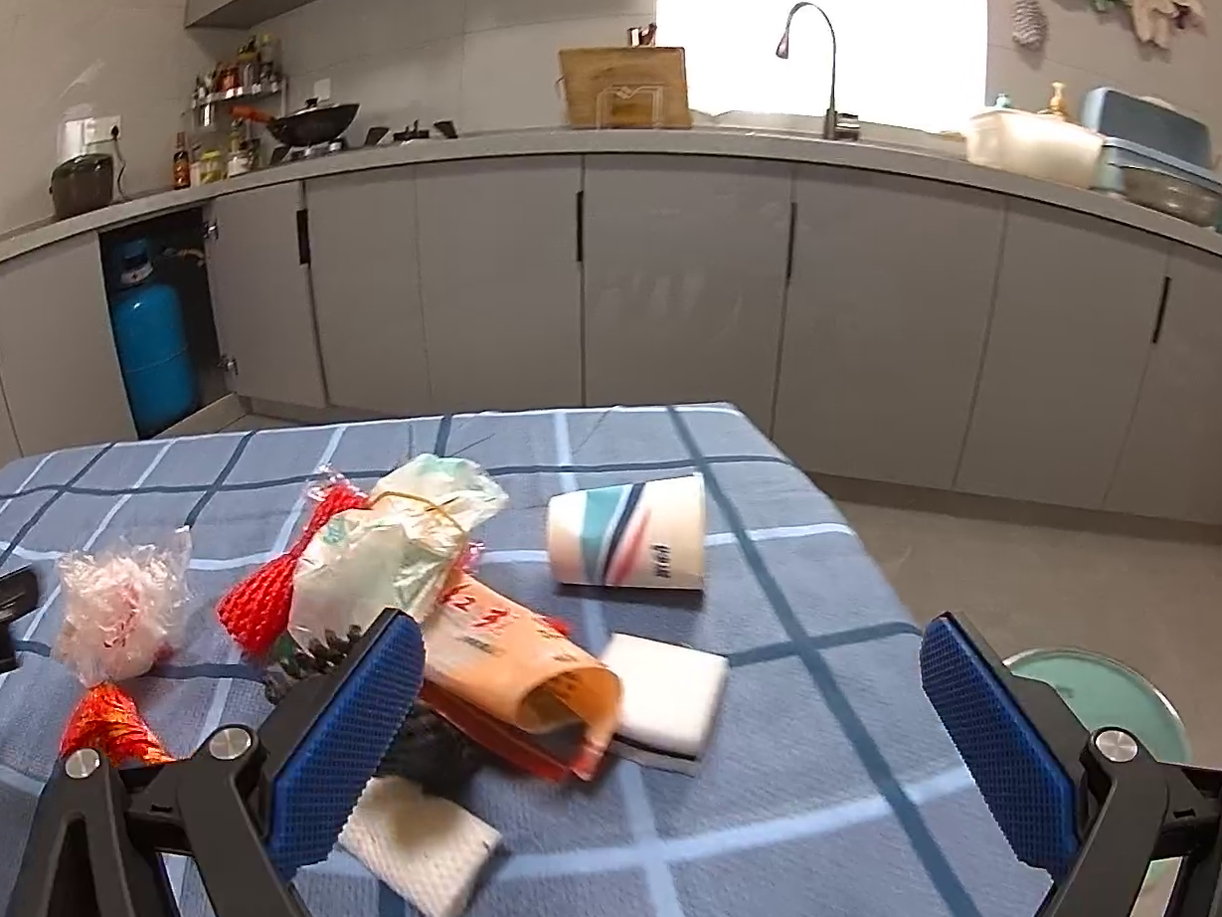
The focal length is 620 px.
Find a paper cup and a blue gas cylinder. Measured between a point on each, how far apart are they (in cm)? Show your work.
Paper cup: at (637, 534), depth ≈ 32.5 cm
Blue gas cylinder: at (146, 359), depth ≈ 134.6 cm
Gap in the image plane ≈ 160.2 cm
Depth gap = 134.6 - 32.5 = 102.1 cm
Total distance = √(gap in the image plane² + depth gap²) = √(160.2² + 102.1²) = 190.0 cm
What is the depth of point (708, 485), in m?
0.460
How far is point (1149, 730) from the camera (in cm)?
34.5
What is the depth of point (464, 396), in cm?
146.6
